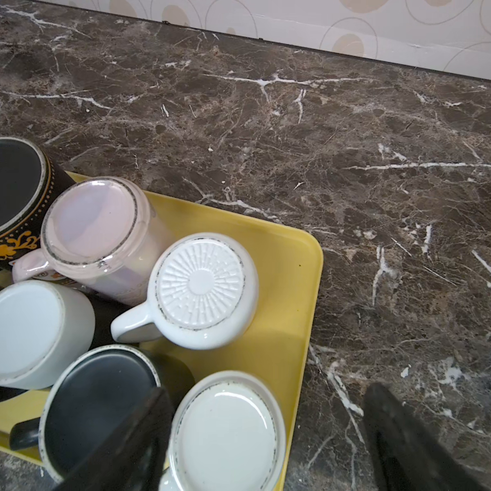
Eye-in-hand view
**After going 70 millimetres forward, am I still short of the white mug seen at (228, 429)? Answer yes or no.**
no

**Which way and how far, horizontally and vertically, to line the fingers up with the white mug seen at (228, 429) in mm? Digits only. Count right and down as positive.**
-25, 105

